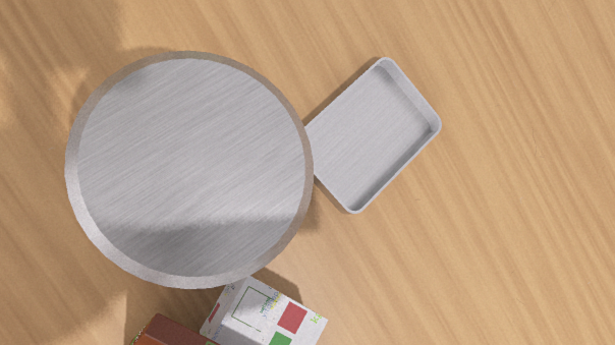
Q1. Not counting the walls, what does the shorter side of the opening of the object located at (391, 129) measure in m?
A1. 0.053

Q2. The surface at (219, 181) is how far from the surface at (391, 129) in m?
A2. 0.162

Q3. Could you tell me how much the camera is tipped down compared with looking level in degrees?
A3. 73

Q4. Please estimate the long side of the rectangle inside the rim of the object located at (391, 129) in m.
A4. 0.080

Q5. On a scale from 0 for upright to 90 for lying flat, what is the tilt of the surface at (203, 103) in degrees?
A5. 90

